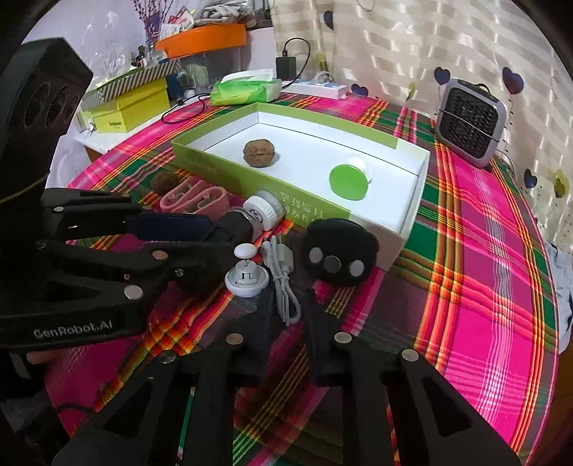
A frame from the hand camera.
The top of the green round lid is 3.2 cm above the work surface.
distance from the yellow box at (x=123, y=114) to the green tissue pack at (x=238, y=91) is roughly 27.5 cm
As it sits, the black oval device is 3.2 cm tall.
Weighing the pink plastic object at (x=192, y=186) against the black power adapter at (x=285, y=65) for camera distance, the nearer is the pink plastic object.
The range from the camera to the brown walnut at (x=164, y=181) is 18.1 cm.
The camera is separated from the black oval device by 12.7 cm.
